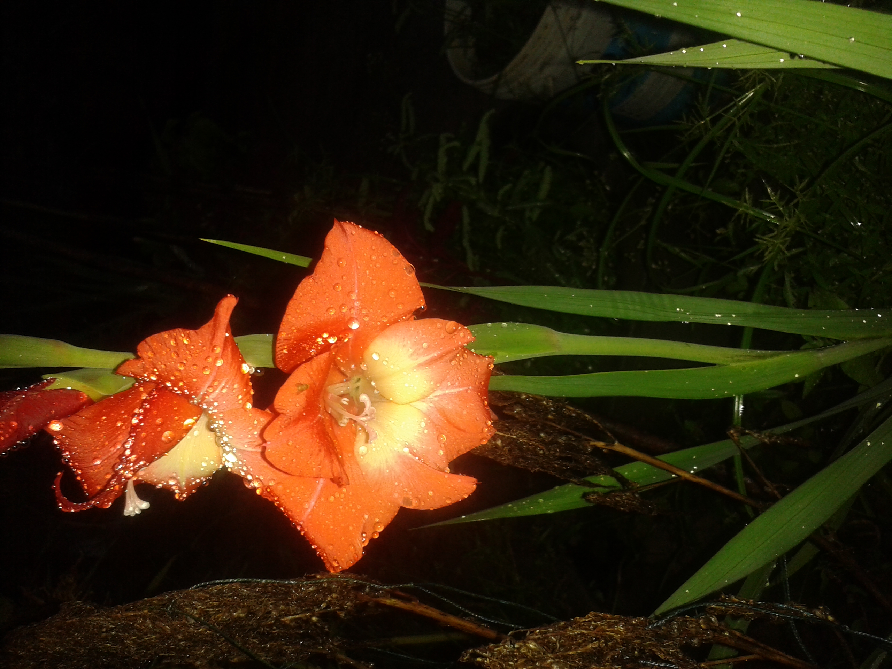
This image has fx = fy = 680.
How far from the camera would you say the orange gladiolus flower at pixel (x=368, y=400) is? No need to be exact. Tell me briefly.
Roughly 22 centimetres.
How far from the camera would you say the surface at (x=346, y=335) is? No need to be exact. Tell me briefly.
Roughly 20 centimetres.
How far from the camera would you say the surface at (x=422, y=408) is? No need to be exact. Tell me briefly.
Roughly 22 centimetres.
How far from the camera would you say the surface at (x=386, y=482) is? No need to be exact. Tell me briefly.
Roughly 22 centimetres.
How far from the camera would you say the surface at (x=430, y=378) is? No need to be exact. Tell me briefly.
Roughly 21 centimetres.
